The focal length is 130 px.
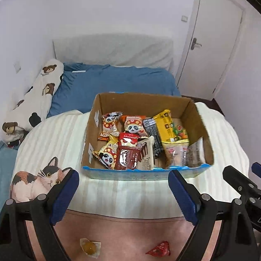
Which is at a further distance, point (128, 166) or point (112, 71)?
point (112, 71)

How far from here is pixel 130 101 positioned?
0.42m

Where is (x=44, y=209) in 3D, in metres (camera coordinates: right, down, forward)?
(-0.055, 0.051, 0.057)

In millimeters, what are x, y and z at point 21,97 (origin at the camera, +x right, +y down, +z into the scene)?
(-1070, -351, 893)

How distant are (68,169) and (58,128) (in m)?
0.17

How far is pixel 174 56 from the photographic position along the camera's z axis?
1318mm

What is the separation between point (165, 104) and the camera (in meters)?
0.43

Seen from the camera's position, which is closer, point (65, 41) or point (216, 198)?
point (216, 198)

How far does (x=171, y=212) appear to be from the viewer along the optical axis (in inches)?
11.68

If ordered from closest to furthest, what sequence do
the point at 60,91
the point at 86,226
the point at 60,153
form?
the point at 86,226
the point at 60,153
the point at 60,91

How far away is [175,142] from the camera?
0.36 metres

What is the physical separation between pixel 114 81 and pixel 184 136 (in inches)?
46.40

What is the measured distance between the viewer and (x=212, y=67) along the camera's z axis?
1326 mm

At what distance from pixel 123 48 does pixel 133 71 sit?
0.33 m

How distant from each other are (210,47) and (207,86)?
637 millimetres

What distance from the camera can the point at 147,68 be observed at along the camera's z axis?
1.51m

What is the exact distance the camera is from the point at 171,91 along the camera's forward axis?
47.08 inches
